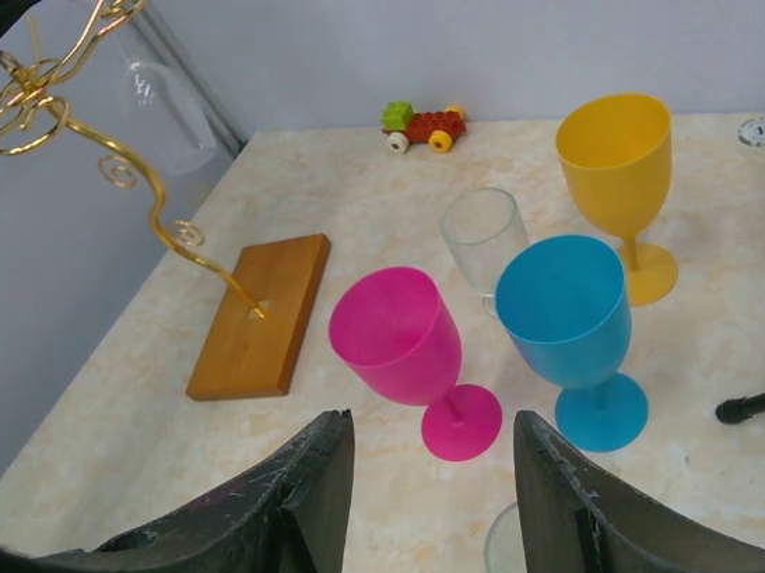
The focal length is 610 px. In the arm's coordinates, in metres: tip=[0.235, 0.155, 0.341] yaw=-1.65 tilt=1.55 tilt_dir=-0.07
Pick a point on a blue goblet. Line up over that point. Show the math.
Blue goblet: at (561, 306)
Where the gripper would land: below the image
Error right in the image: about 0.019 m
Error up in the image: about 0.207 m
Image right, in the arm's axes = (cos(yaw), sin(yaw)) = (cos(-1.65), sin(-1.65)) = (-0.079, -0.997)
Image up, in the arm's axes = (-sin(yaw), cos(yaw)) = (0.997, -0.079)
Move = error right * image right + error up * image up = 0.019 * (-0.079, -0.997) + 0.207 * (0.997, -0.079) = (0.205, -0.035) m
Target = tip + move = (0.235, 0.155) + (0.205, -0.035) = (0.440, 0.120) m
Distance to move = sqrt(0.205^2 + (-0.035)^2) = 0.208 m
Lined up before moving (within 0.02 m)? 0.208 >= 0.02, so no
